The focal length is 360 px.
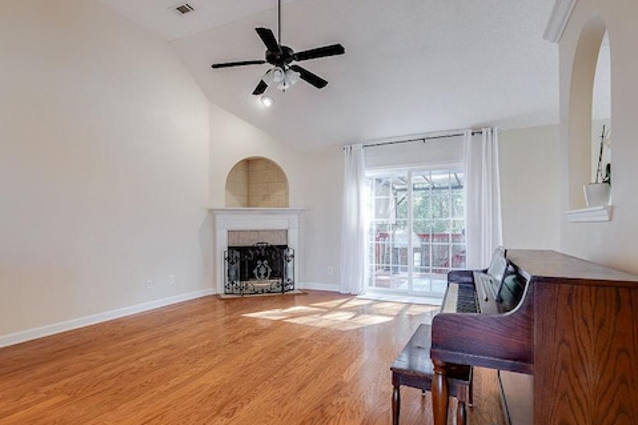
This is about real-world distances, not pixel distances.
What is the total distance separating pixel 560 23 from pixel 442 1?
48.3 inches

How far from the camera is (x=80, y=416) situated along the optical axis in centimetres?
200

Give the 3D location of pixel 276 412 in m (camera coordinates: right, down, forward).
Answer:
(-0.27, 1.22, 2.15)

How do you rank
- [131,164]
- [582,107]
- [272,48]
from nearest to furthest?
[582,107]
[272,48]
[131,164]

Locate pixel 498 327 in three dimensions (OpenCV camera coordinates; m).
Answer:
(0.61, 0.40, 1.30)

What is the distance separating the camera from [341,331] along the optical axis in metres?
3.90

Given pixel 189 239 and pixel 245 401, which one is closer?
pixel 245 401

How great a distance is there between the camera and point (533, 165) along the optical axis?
204 inches

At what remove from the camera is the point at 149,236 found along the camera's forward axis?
4685 mm

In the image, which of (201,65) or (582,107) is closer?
(582,107)

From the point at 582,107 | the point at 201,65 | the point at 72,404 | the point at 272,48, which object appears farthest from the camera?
the point at 201,65

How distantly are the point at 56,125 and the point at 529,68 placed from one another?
510cm

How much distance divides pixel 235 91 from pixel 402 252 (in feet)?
11.8

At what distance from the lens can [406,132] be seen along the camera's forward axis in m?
5.69

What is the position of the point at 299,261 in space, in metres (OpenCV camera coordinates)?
(-0.38, 0.88, 6.35)

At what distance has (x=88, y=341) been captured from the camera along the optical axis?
3.29 meters

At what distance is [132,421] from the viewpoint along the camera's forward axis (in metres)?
1.97

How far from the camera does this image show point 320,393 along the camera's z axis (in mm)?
2428

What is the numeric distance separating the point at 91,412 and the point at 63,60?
11.6 ft

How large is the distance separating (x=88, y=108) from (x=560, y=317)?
459 cm

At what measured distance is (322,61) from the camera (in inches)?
180

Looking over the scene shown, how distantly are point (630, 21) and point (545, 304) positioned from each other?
1276 mm

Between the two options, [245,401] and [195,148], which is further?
[195,148]
